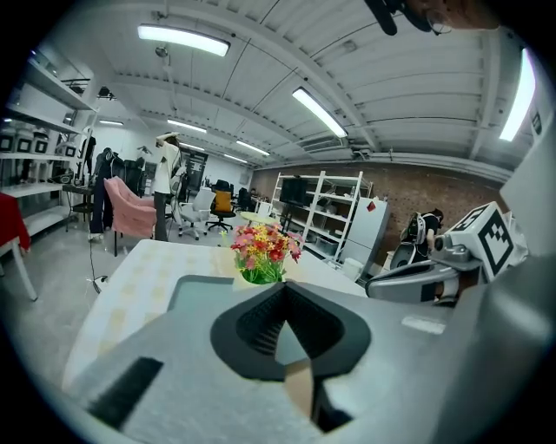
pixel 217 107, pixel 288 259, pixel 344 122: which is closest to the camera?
pixel 288 259

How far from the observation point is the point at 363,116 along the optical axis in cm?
176.9

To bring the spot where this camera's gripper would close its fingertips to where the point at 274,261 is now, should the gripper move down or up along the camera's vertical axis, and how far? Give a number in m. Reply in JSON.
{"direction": "down", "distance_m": 0.032}

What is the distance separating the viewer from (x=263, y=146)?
470.4 cm

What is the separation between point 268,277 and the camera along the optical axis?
260 millimetres

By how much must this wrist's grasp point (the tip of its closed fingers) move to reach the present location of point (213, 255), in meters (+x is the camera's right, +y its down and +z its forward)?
(-0.264, 0.080, 0.335)

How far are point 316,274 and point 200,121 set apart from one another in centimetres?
530.8

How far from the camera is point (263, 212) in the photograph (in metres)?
1.935

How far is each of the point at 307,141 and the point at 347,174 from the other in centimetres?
144.2

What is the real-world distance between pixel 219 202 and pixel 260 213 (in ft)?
4.998

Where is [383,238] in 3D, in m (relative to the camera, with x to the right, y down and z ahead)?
(2.116, 0.407, 2.328)

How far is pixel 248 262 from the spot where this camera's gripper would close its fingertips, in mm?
143

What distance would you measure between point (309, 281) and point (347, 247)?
2244 mm

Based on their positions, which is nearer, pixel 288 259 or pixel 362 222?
pixel 288 259

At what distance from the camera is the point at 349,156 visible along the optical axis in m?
2.932

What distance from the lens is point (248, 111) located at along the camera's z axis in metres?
2.479

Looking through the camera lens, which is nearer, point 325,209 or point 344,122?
point 344,122

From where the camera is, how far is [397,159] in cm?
199.9

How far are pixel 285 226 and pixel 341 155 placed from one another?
102.13 inches

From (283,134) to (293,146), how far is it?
0.891 meters

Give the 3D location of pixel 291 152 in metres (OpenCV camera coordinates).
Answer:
(0.337, -2.458, 4.450)

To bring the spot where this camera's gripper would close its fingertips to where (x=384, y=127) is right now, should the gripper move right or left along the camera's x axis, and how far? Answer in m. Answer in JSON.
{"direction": "right", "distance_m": 1.906}

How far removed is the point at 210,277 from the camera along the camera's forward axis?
30.6cm

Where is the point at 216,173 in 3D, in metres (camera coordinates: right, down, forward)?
(-2.922, -2.088, 5.323)

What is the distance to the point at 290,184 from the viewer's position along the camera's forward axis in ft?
11.838

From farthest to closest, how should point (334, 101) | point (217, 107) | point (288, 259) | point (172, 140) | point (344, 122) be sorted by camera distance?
1. point (217, 107)
2. point (344, 122)
3. point (334, 101)
4. point (172, 140)
5. point (288, 259)
